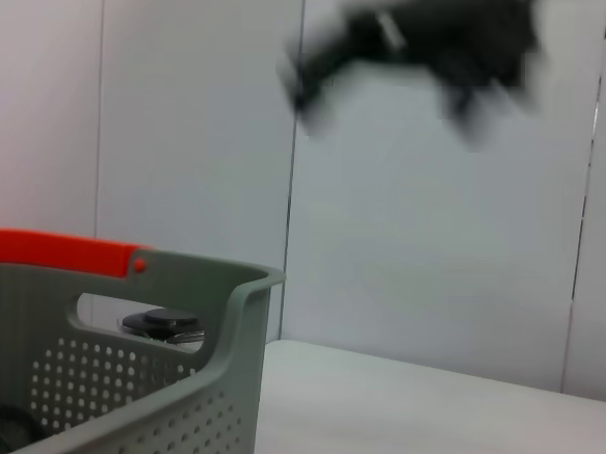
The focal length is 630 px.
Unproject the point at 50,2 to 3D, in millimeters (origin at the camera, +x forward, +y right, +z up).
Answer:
(499, -196, 174)

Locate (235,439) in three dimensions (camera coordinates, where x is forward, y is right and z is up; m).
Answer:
(0.325, -0.035, -0.110)

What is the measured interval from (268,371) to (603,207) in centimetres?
44.9

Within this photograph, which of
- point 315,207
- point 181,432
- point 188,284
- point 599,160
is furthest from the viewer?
point 315,207

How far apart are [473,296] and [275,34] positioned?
42.3 centimetres

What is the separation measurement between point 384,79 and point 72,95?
0.443 metres

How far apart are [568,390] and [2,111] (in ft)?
2.312

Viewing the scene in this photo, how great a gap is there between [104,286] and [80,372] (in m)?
0.064

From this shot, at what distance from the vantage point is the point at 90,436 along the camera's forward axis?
214 mm

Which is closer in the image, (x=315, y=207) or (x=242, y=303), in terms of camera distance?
(x=242, y=303)

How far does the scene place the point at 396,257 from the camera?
859mm

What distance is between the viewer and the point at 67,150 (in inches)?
20.75

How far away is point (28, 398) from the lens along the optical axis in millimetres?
455

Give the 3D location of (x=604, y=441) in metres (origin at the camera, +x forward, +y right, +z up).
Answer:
(0.634, 0.300, -0.214)

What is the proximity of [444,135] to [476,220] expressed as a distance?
0.387 feet

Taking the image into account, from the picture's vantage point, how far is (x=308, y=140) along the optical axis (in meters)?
0.887

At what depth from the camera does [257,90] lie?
0.786 m

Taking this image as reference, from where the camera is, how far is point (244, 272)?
1.247 feet

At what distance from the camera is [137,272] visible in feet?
1.388

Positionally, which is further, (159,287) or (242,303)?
(159,287)

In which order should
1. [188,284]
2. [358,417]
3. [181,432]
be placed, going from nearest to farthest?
1. [181,432]
2. [188,284]
3. [358,417]

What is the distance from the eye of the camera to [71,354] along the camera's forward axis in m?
0.444
